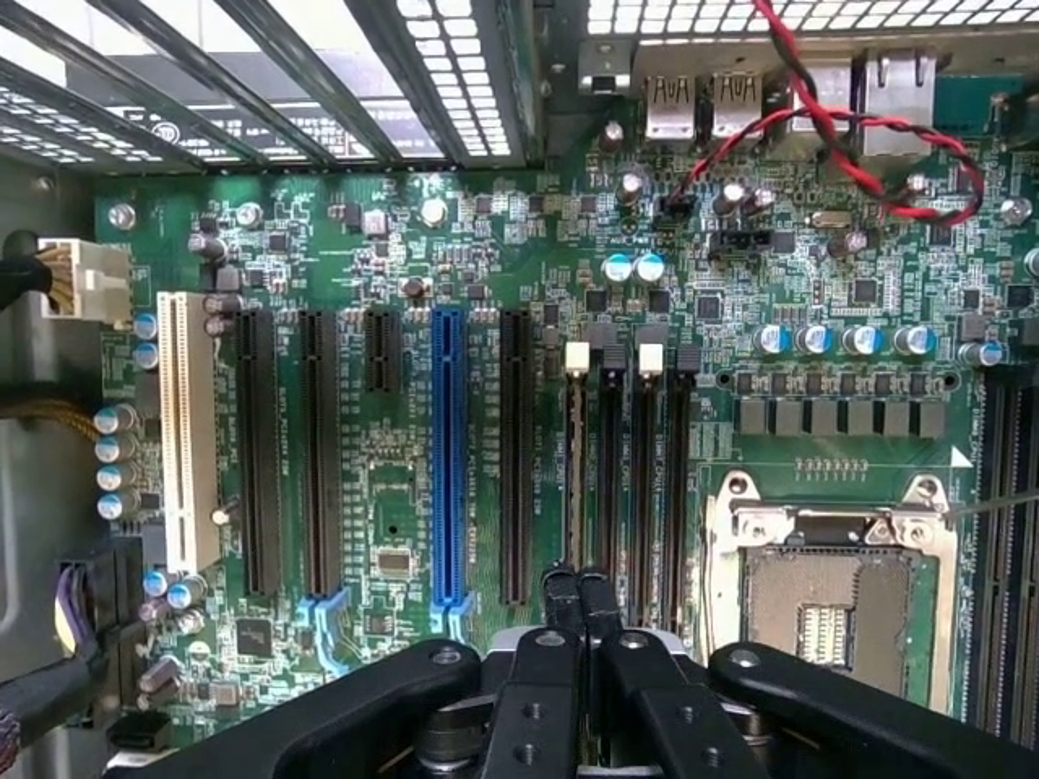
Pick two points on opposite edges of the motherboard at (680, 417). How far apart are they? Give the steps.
True size ≈ 27.6 cm
Edge pixels: (106, 438), (1016, 406)
Size in the image = √((1016 - 106)² + (438 - 406)²) = 911 px
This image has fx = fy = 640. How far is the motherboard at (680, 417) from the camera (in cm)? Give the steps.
Distance = focal length · true size / size in the image = 640 · 27.6 / 911 = 19.4 cm
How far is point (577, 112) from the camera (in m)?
0.188
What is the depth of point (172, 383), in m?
0.189
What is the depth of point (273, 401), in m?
0.200
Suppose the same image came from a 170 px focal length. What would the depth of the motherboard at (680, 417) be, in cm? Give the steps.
Distance = focal length · true size / size in the image = 170 · 27.6 / 911 = 5.2 cm
